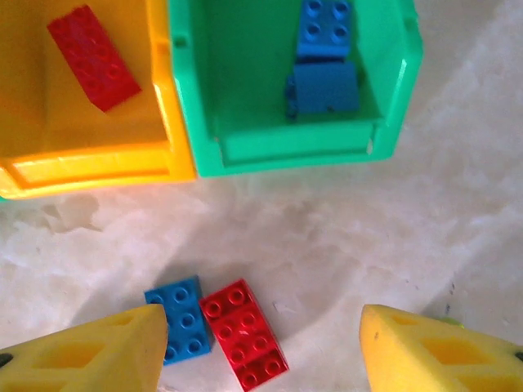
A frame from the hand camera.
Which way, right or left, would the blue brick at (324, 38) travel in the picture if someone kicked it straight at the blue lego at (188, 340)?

Left

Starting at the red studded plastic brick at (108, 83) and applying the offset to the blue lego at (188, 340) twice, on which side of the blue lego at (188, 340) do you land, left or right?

Right

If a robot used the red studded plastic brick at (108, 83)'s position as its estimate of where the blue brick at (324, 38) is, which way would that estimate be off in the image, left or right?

Left

